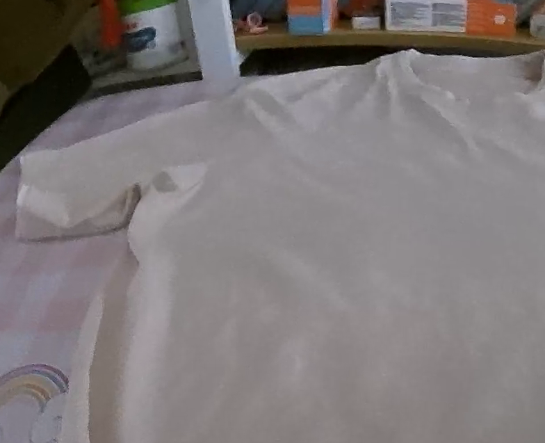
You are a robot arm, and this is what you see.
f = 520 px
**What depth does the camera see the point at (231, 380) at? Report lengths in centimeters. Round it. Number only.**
22

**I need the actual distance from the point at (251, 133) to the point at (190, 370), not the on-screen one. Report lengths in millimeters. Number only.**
242

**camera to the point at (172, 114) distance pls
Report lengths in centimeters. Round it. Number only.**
50

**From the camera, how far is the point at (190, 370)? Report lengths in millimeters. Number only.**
232

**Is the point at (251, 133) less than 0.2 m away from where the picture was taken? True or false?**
false

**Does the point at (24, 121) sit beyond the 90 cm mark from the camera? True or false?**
false

